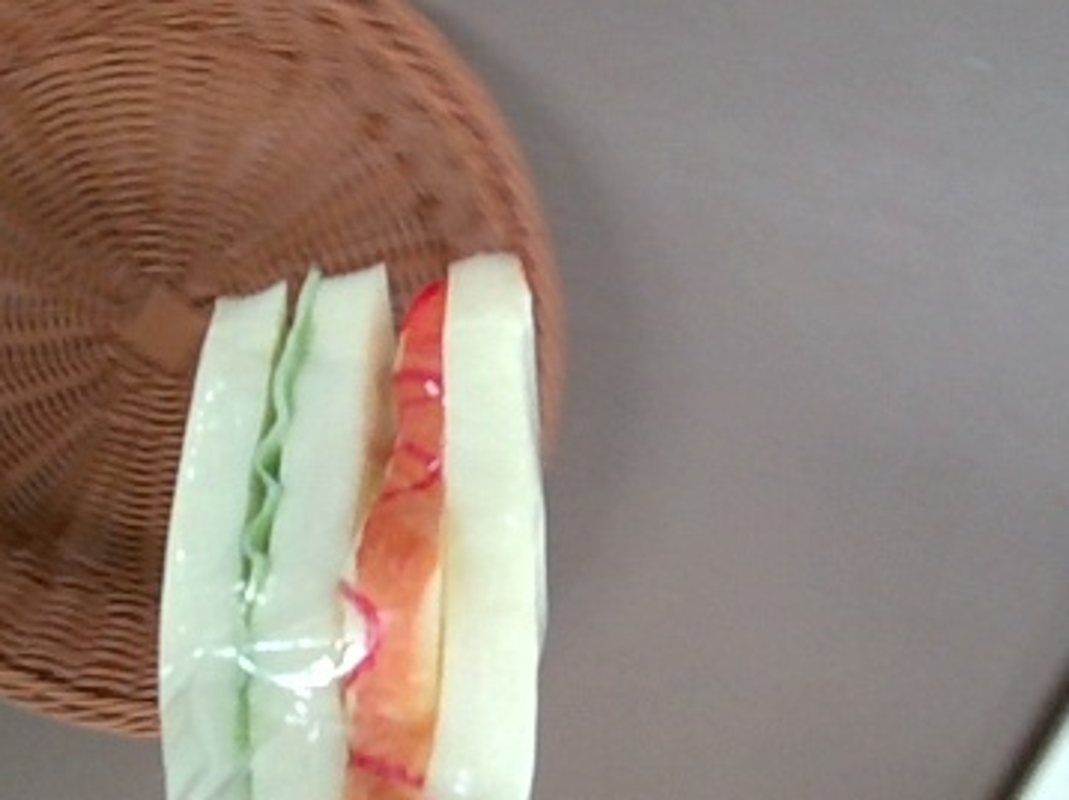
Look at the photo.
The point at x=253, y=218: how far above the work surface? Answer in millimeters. 17 mm.
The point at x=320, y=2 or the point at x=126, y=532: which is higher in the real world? The point at x=320, y=2.
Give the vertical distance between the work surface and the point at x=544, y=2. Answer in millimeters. 0 mm.
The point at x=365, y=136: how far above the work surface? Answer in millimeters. 17 mm.
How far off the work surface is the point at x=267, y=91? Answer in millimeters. 17 mm.
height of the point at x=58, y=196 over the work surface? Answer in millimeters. 19 mm.
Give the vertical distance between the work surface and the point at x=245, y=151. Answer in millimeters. 17 mm.
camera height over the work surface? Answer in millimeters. 437 mm.
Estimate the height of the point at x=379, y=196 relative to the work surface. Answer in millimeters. 17 mm.
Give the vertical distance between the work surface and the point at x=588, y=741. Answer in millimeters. 0 mm.
